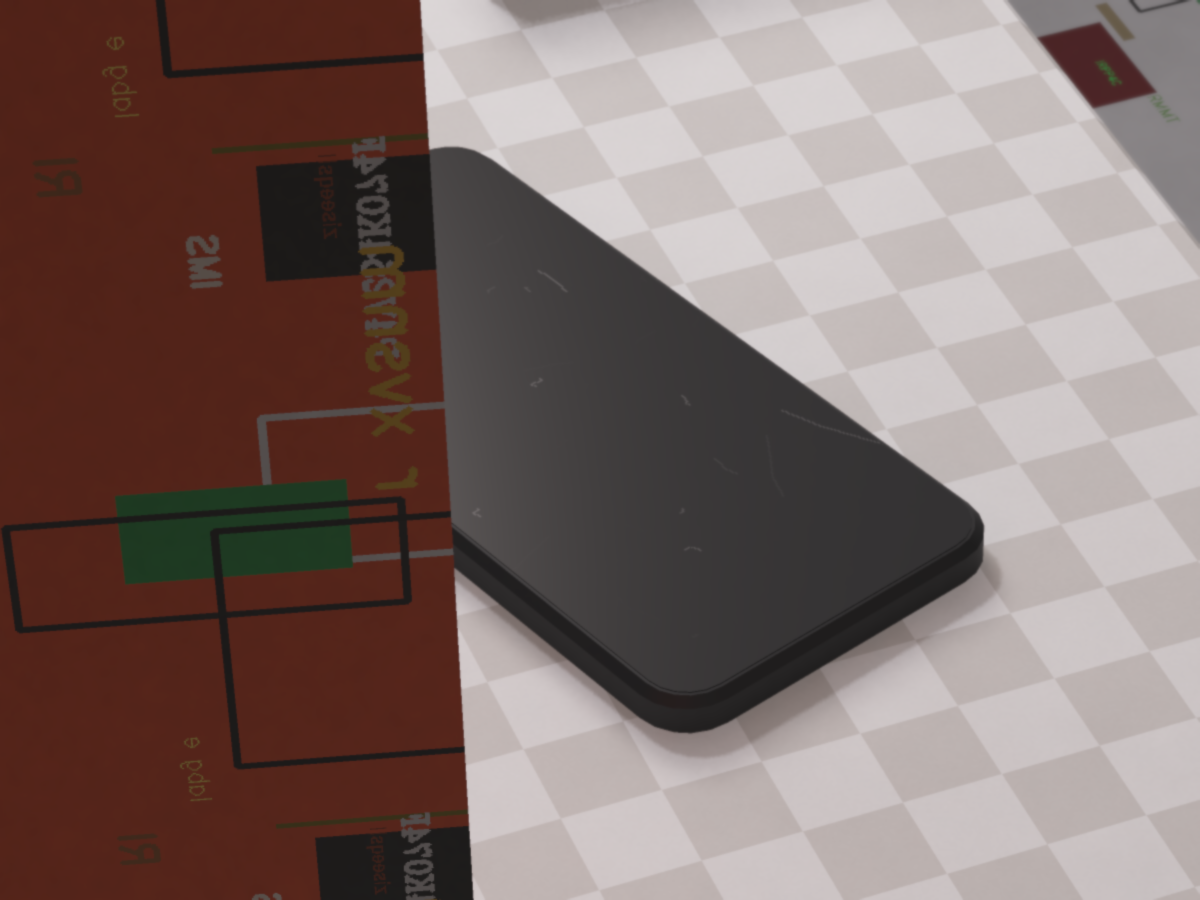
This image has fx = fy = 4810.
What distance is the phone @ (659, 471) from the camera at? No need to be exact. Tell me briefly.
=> About 31 in.
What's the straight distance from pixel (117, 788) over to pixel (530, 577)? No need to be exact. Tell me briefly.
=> Roughly 12 in in a straight line.
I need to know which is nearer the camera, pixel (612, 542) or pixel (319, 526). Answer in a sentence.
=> Pretty sure it's pixel (319, 526).
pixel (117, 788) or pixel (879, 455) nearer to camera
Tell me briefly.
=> Pixel (117, 788).
